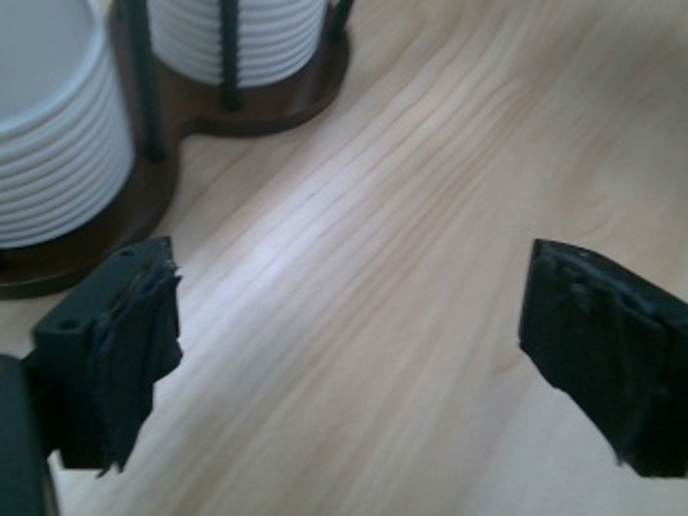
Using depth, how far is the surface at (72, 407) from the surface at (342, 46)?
About 7.6 inches
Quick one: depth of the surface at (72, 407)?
About 2.5 inches
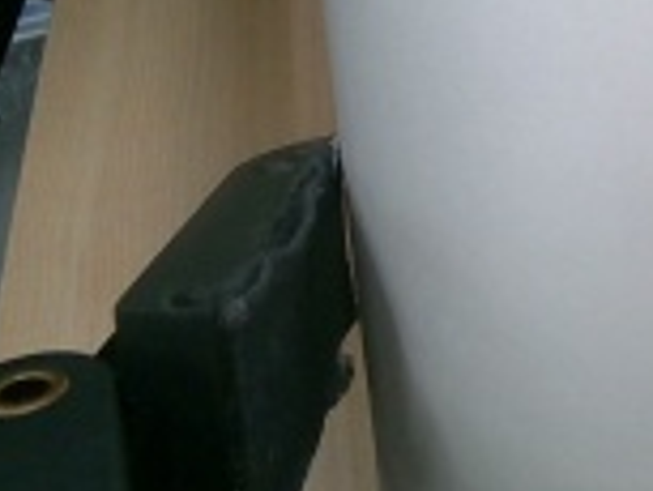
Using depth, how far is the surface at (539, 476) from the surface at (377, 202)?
About 1.2 inches
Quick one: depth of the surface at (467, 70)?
About 3.1 inches
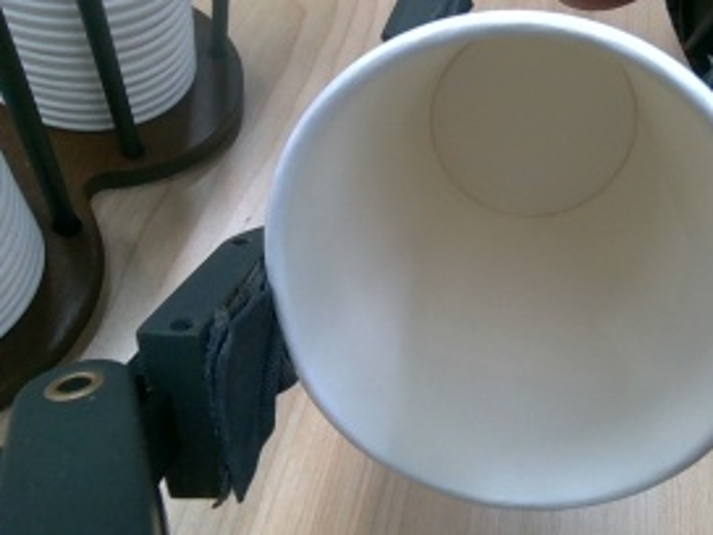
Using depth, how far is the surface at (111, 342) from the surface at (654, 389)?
About 6.7 inches
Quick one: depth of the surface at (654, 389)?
About 3.2 inches
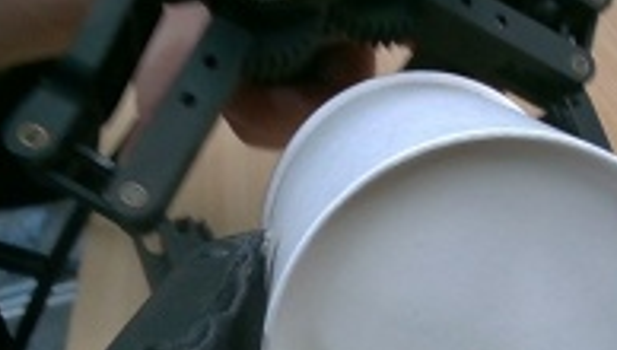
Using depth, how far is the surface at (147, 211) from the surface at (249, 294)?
About 2.9 inches
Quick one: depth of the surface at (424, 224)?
About 3.2 inches
